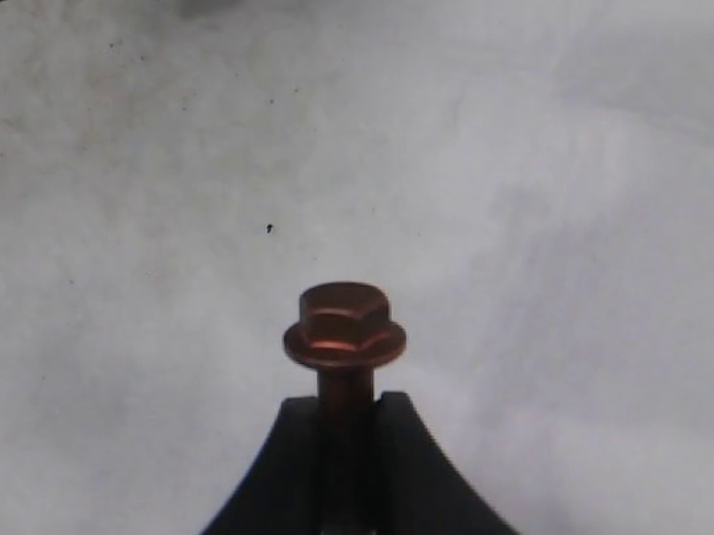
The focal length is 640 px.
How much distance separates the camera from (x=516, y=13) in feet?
0.705

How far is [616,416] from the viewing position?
211 mm

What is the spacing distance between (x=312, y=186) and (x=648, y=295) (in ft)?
0.377

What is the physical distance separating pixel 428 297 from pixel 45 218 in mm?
133

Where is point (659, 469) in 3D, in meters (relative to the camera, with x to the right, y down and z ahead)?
(0.096, 0.064, 0.211)

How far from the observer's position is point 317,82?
0.216 metres

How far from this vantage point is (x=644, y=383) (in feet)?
0.694

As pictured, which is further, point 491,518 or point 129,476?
point 129,476

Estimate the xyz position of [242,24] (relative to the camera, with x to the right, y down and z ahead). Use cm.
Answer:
(-3.9, -8.3, 21.8)

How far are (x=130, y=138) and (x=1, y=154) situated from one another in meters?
0.045

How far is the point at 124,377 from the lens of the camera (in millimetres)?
216

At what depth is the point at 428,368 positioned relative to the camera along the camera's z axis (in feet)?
0.700

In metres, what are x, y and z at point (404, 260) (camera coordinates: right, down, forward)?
(0.016, -0.002, 0.214)

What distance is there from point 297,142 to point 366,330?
130 millimetres

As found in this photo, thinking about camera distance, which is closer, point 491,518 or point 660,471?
point 491,518

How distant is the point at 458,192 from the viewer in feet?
0.703

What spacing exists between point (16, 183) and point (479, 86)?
0.527ft

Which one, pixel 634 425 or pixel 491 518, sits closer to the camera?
pixel 491 518

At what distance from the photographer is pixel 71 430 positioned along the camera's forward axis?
0.216 meters

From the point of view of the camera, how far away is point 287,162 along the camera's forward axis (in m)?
0.216

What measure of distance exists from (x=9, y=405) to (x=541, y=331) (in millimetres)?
179
